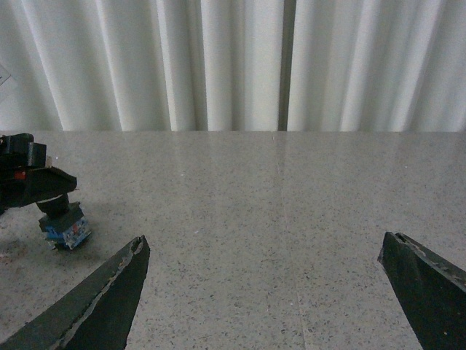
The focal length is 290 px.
Looking at the image, how far left or right of the fingertips is the button at (64, 225)?
Options: 0.18m to the left | 0.18m to the right
-> 0.18m to the left
How far does the hand need to go straight ahead to be even with the button at (64, 225)?
Options: 0.15m | 0.09m | 0.03m | 0.05m
-> 0.15m
